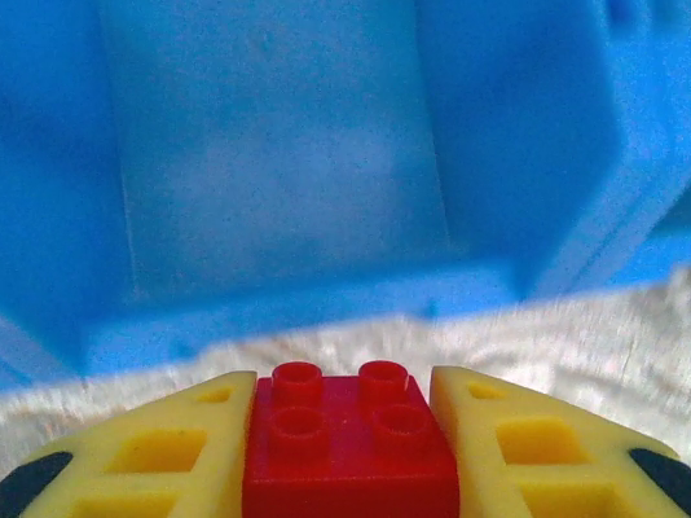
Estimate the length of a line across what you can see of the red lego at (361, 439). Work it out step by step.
True size ≈ 2.7 cm
Opposite edges: (249, 439), (445, 439)
Apparent size = 445 − 249 = 196 px
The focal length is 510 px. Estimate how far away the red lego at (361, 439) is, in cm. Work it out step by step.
Depth = focal length × true size ÷ apparent size = 510 × 2.7 ÷ 196 = 7.0 cm
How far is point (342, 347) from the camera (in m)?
0.203
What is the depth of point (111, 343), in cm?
14.0
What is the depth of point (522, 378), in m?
0.209
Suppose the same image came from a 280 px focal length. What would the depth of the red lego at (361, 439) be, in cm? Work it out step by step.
Depth = focal length × true size ÷ apparent size = 280 × 2.7 ÷ 196 = 3.9 cm
